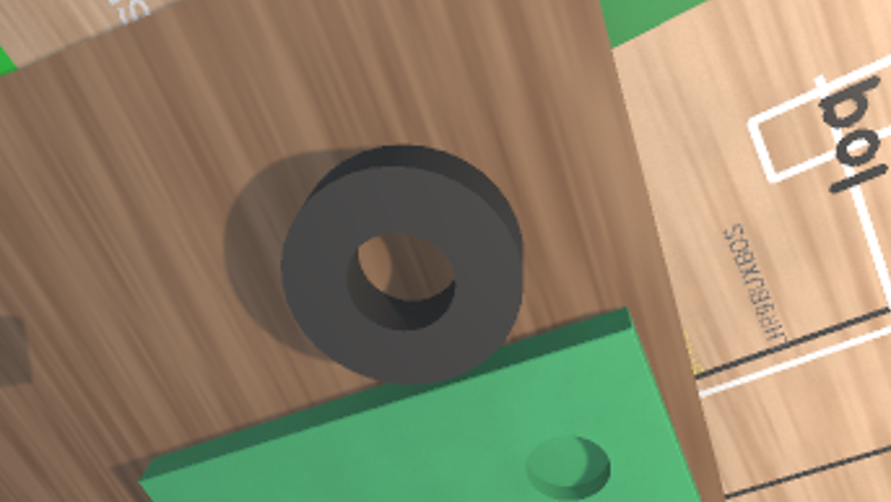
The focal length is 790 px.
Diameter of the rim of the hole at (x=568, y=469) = 2.8 centimeters
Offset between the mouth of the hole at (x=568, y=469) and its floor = 0.7 centimeters
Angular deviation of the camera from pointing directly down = 26°
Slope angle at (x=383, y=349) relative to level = 0°
